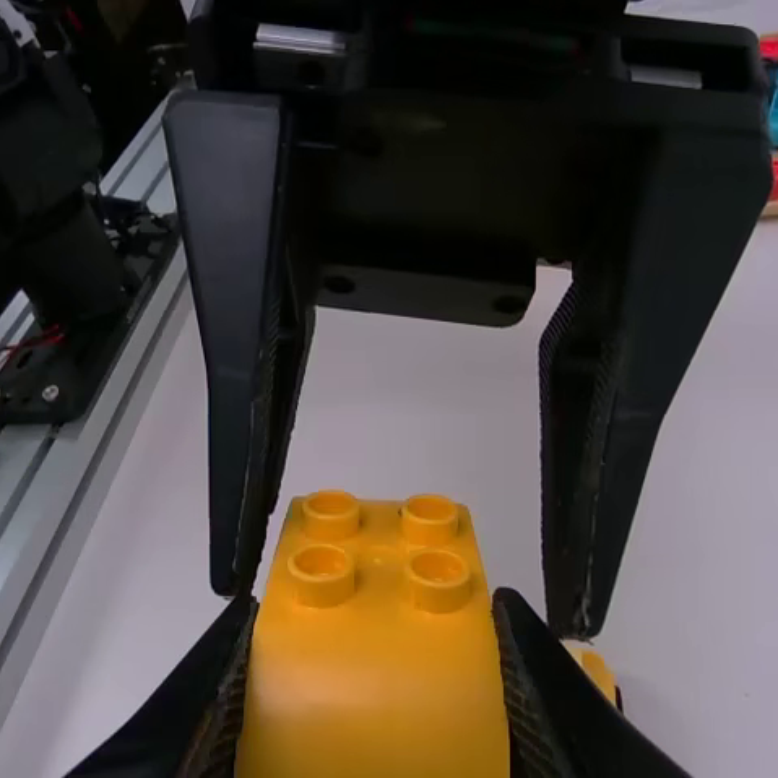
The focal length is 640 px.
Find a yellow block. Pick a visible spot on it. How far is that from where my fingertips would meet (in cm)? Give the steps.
Where the fingertips would meet: at (377, 629), depth ≈ 9.5 cm
Yellow block: at (376, 665), depth ≈ 7.1 cm
Ahead = object depth − fingertip depth = 7.1 − 9.5 = -2.4 cm
Right of the fingertips ≈ 0.0 cm
Down from the fingertips ≈ -0.5 cm
Straight-line distance = √(ahead² + right² + down²) = √((-2.4)² + 0.0² + (-0.5)²) = 2.5 cm
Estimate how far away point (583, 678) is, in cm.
6.6
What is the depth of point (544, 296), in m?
0.41
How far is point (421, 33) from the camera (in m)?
0.10
